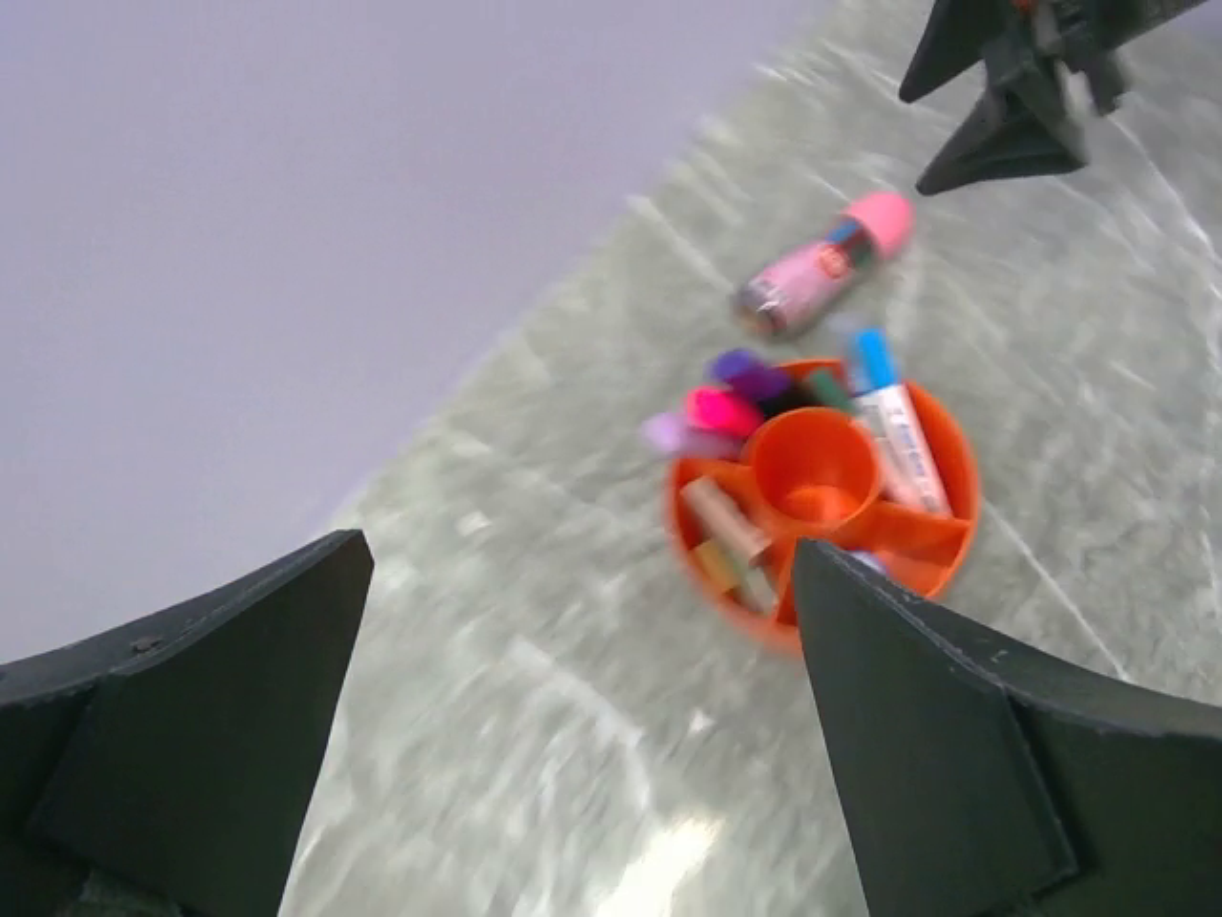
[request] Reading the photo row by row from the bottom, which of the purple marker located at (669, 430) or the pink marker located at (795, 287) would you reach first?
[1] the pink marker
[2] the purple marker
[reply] [2]
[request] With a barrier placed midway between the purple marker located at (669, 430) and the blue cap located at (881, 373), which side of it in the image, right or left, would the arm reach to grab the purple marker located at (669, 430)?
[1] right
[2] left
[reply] [2]
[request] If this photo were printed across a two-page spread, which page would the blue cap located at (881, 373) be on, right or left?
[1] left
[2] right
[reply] [2]
